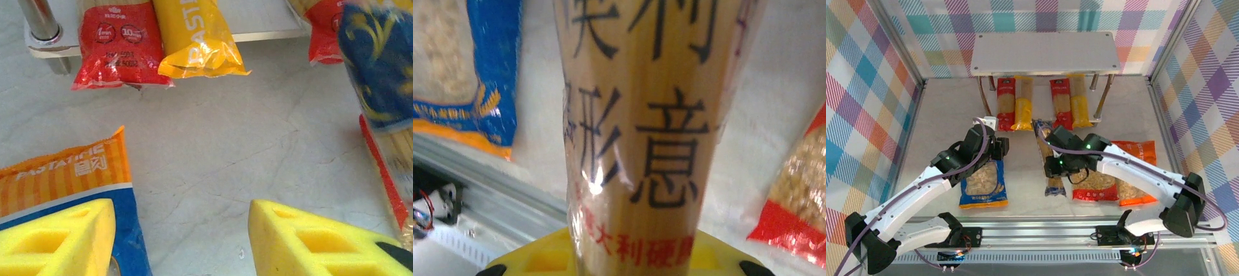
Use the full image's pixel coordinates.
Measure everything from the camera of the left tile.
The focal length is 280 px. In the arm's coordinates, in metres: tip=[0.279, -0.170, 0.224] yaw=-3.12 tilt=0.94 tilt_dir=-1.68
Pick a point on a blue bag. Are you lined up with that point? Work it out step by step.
Blue bag: pixel (42, 175)
Spot straight below the gripper: (145, 239)
Gap right in the picture: about -0.093 m
Gap up in the picture: about 0.049 m
Picture right, in the arm's axes = (cos(yaw), sin(yaw)) = (cos(-3.12), sin(-3.12)) = (-1.000, -0.022)
Picture up, in the arm's axes = (-sin(yaw), cos(yaw)) = (0.022, -1.000)
Move = gap right * picture right + gap up * picture up = -0.093 * (-1.000, -0.022) + 0.049 * (0.022, -1.000) = (0.094, -0.047) m
Target = tip + move = (0.279, -0.170) + (0.094, -0.047) = (0.373, -0.217) m
Distance to move = sqrt(0.094^2 + (-0.047)^2) = 0.105 m
Lined up (within 0.02 m)? 0.105 >= 0.02, so no
